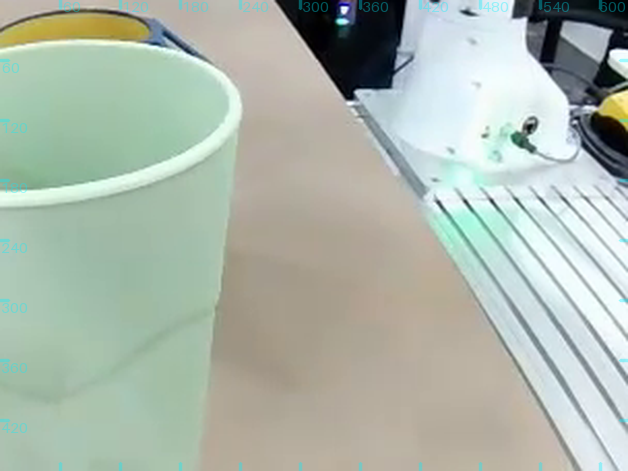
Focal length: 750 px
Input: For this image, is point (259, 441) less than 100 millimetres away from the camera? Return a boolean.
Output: false
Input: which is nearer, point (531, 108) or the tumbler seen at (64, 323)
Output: the tumbler seen at (64, 323)
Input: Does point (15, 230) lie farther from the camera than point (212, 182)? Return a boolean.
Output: false
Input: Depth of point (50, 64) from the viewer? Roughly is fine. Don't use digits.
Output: one hundred ninety-three millimetres
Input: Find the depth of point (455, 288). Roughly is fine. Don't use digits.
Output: three hundred eighty-three millimetres
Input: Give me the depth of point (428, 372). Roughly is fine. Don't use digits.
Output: three hundred twenty-seven millimetres
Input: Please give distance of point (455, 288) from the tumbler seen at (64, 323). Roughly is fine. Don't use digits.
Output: two hundred seventy millimetres
